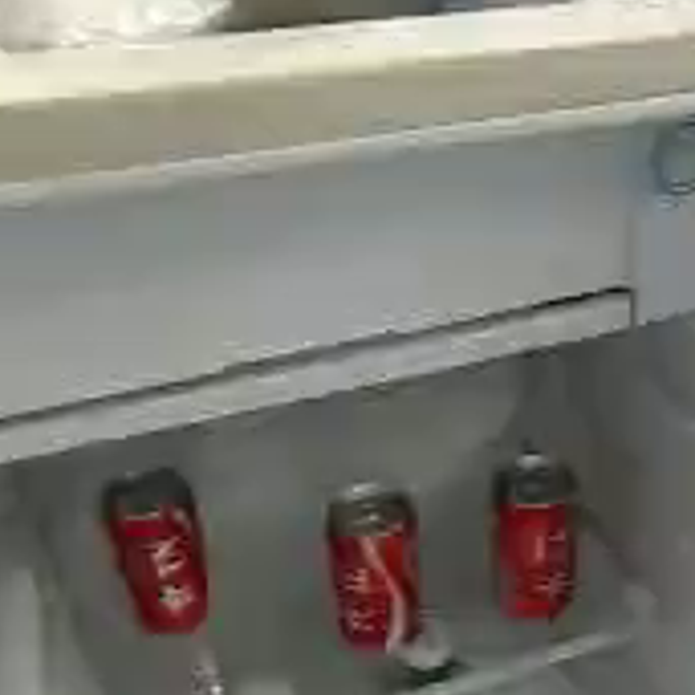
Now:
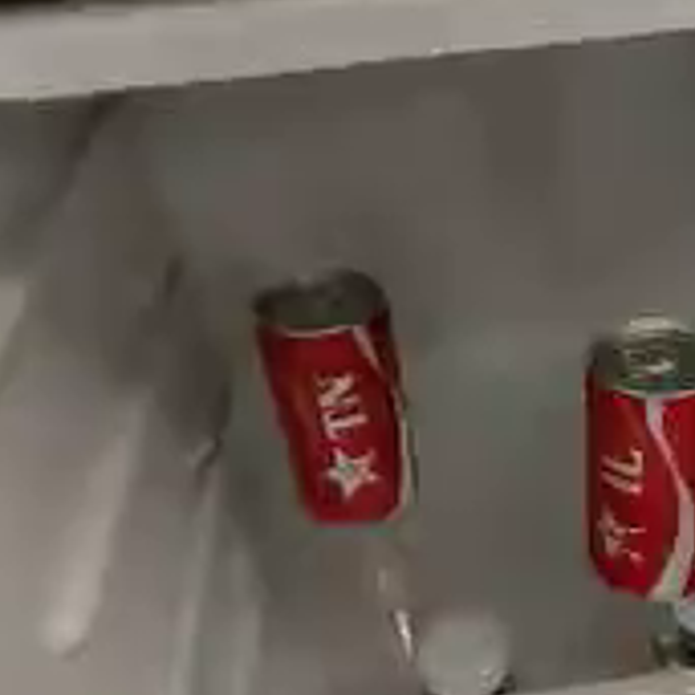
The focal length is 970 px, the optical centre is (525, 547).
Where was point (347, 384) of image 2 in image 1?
[171, 543]
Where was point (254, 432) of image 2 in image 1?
[82, 571]
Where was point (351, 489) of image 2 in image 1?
[177, 609]
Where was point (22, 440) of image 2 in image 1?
out of view
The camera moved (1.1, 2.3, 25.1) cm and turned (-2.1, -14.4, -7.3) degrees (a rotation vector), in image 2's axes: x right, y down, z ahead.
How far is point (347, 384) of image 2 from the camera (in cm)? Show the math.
Match in image 1: (171, 543)
Lens distortion: small
Corrected for the turn = (171, 543) rotated by (2.1, 14.4, 7.3) degrees = (433, 481)
Parallax in y = 481 - 384 = 97 px
Pixels from centre = 481 - 547 = -66 px
Depth = (focal length * move down - pixels from centre * move ahead) / parallax = (970 * 2.3 - (-66) * 25.1) / 97 = (2231 - (-1656.6)) / 97 = 3887.6 / 97 = 40.1 cm
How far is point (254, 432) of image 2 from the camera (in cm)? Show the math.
Match in image 1: (82, 571)
Lens distortion: small
Corrected for the turn = (82, 571) rotated by (2.1, 14.4, 7.3) degrees = (353, 497)
Parallax in x = 353 - 254 = 99 px
Pixels from centre = 353 - 525 = -172 px
Depth = (focal length * move right - pixels from centre * move ahead) / parallax = (970 * 1.1 - (-172) * 25.1) / 99 = (1067 - (-4317.2)) / 99 = 5384.2 / 99 = 54.4 cm
